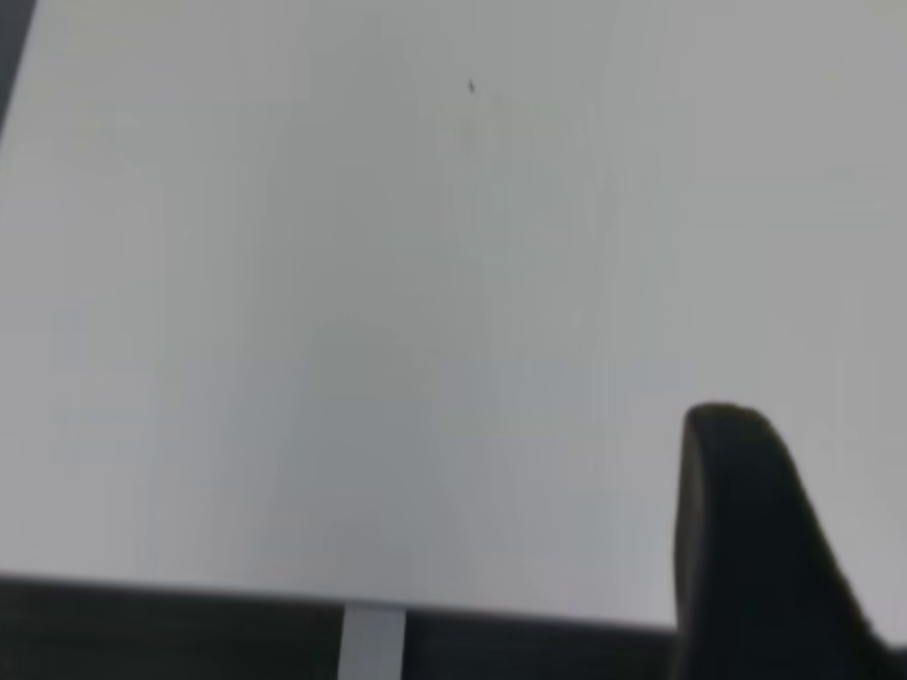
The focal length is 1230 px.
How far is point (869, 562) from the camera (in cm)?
48.8
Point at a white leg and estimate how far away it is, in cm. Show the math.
Pixel: (373, 630)
Endpoints: (342, 641), (402, 646)
Apparent size = sqrt((402 - 342)**2 + (646 - 641)**2) = 60 px
True size ~ 6.1 cm
Depth = focal length * true size / apparent size = 1230 * 6.1 / 60 = 125.0 cm
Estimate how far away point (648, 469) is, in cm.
50.6
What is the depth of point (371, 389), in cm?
52.4
